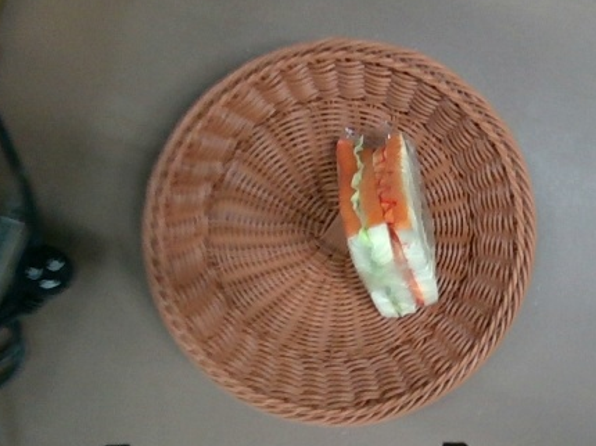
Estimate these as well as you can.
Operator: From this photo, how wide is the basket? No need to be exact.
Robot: 0.29 meters.
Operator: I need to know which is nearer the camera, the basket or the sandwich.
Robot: The sandwich.
